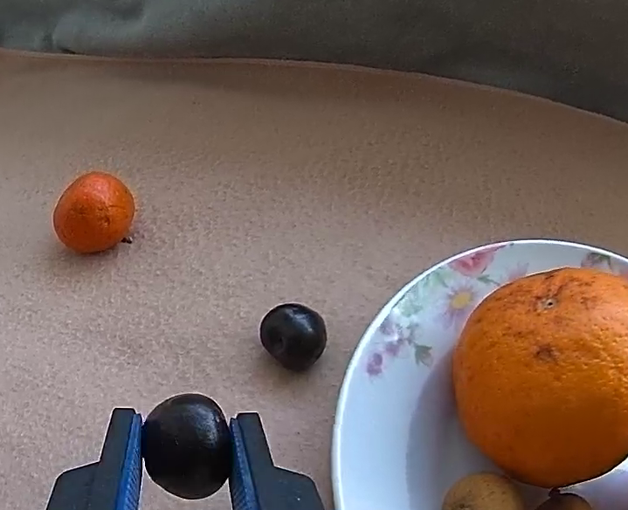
What is the depth value of the spot at pixel [555, 83]? Tell me briefly. Answer: About 12.0 in.
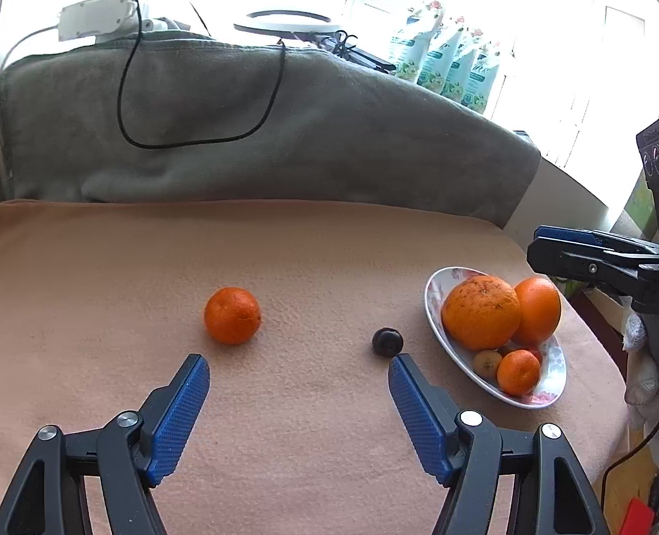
What is the depth value of the spot at pixel [60, 256]? Tell me briefly. Answer: About 8.0 in.
